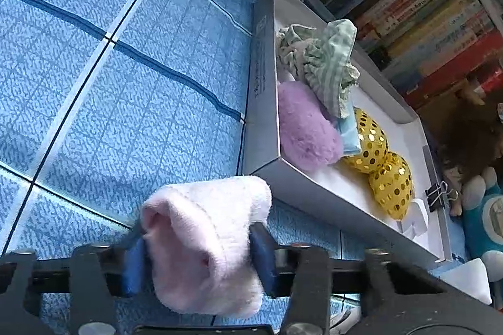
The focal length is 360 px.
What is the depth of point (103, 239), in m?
0.157
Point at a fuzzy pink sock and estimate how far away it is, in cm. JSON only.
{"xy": [205, 243], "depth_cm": 12.8}
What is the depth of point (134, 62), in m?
0.218
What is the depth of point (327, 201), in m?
0.232
